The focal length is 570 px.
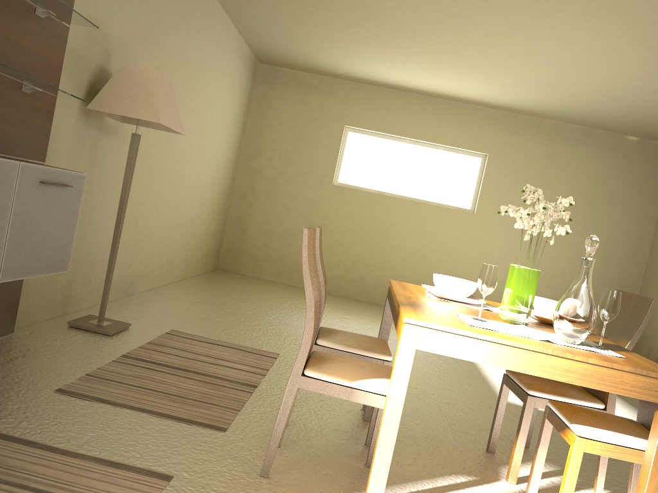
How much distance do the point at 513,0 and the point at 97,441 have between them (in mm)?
4124

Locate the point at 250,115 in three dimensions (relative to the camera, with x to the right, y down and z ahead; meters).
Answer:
(-1.12, -1.85, 8.08)

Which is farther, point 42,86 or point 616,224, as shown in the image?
point 616,224

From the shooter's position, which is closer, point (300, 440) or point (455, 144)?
point (300, 440)

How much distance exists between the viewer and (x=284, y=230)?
8106mm

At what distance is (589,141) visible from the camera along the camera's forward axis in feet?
25.5

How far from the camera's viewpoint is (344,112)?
7.99 m

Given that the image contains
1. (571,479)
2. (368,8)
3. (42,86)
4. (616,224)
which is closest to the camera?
(571,479)

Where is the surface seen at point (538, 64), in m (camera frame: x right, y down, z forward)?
(2.09, -1.82, 5.69)

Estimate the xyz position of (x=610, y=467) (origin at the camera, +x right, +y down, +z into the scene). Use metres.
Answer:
(1.62, 1.28, 3.29)

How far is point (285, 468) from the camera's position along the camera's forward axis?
2.41 m

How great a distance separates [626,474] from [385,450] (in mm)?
2001

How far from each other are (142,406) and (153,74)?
2.15 m

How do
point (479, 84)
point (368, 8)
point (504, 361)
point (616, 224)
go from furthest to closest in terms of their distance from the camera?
point (616, 224) → point (479, 84) → point (368, 8) → point (504, 361)

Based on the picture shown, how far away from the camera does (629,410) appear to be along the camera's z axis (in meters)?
4.82

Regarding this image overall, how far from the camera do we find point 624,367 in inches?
76.8

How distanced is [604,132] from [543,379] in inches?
233

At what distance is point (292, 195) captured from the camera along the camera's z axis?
8084 millimetres

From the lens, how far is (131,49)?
4217mm

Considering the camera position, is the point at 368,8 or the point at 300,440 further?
the point at 368,8

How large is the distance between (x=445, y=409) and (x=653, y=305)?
1.51 metres

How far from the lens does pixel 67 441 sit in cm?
225

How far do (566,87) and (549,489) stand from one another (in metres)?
4.78
